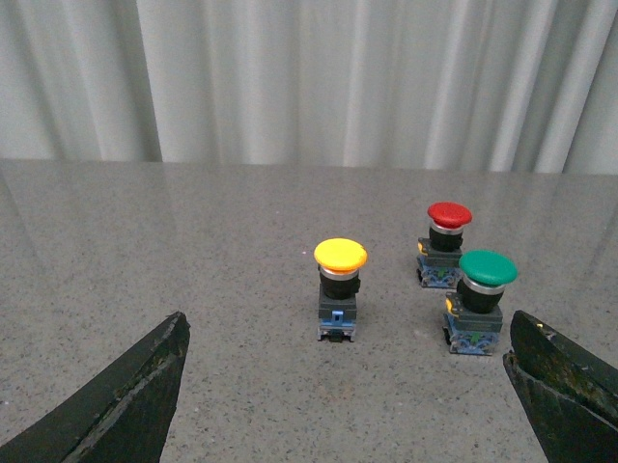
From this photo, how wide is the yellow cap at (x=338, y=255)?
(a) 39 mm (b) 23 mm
a
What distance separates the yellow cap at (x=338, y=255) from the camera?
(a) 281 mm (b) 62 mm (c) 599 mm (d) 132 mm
a
